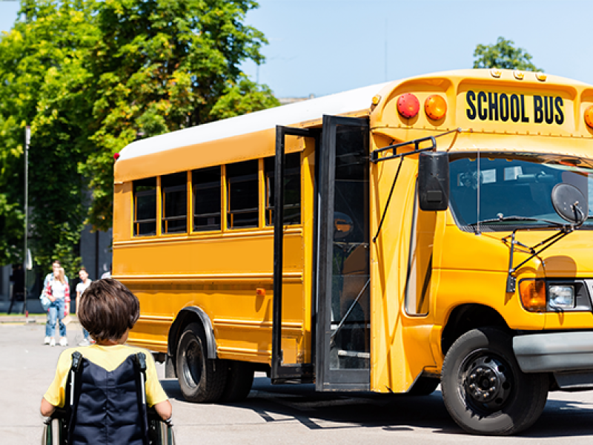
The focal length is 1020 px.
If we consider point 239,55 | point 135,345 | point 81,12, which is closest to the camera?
point 135,345

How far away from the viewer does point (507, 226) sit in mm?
8367

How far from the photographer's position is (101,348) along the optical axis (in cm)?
403

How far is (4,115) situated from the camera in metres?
38.4

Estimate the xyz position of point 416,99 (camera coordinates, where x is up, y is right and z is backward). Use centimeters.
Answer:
(107, 105, -891)

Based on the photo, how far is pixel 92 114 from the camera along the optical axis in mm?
30734

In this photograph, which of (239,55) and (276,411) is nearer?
(276,411)

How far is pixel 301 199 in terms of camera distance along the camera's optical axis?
9.48 metres

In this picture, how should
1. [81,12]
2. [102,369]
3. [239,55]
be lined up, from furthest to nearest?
1. [81,12]
2. [239,55]
3. [102,369]

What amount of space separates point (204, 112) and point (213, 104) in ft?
1.12

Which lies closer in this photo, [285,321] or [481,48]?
[285,321]

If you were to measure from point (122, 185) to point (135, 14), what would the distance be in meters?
17.4

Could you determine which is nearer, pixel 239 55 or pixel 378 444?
pixel 378 444

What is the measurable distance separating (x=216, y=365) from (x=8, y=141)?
28.6m

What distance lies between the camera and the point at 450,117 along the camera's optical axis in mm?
8961

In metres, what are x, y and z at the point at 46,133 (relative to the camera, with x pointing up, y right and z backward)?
(3.08, -8.70, -35.41)

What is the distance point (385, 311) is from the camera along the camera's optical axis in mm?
8820

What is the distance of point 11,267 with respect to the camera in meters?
48.8

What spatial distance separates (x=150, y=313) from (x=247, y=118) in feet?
9.56

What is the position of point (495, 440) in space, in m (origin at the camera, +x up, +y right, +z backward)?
(-1.69, 1.55, -7.93)

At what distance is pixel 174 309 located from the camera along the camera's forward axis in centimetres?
1171

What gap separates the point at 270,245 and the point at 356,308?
4.62 ft

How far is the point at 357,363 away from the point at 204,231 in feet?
9.90
